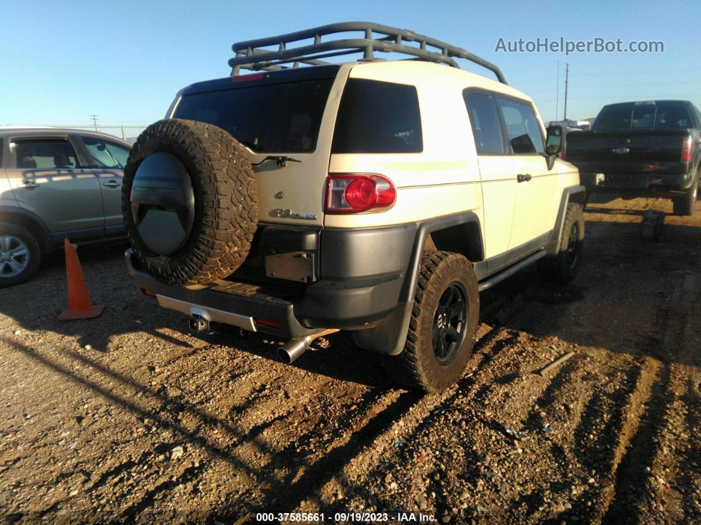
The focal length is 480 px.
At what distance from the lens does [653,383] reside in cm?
329

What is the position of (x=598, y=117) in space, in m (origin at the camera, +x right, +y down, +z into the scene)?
(5.22, -3.06, 10.19)

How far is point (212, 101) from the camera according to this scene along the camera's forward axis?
332 cm

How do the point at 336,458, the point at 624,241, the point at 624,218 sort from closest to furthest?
the point at 336,458, the point at 624,241, the point at 624,218

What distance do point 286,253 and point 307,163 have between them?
0.50 m

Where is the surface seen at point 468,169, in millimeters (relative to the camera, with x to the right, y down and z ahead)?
(804, -631, 3283)

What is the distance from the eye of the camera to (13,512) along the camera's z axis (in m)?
2.25

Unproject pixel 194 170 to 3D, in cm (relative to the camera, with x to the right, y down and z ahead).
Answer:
(-82, -48, 253)

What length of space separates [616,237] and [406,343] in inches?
263

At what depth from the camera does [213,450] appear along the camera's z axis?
265 centimetres

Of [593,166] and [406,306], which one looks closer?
[406,306]

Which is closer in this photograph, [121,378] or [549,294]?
[121,378]

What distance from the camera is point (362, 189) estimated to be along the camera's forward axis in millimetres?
2496

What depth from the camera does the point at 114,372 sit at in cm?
360

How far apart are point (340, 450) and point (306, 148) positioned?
5.46 ft

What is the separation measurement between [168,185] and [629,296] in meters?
4.75

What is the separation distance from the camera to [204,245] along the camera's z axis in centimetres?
255

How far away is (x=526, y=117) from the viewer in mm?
4715

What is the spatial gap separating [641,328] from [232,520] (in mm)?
3773

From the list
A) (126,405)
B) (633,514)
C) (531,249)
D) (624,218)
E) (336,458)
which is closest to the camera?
(633,514)

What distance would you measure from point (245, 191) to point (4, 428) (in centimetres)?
210

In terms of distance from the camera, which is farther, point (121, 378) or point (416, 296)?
point (121, 378)

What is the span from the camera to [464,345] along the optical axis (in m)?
3.38
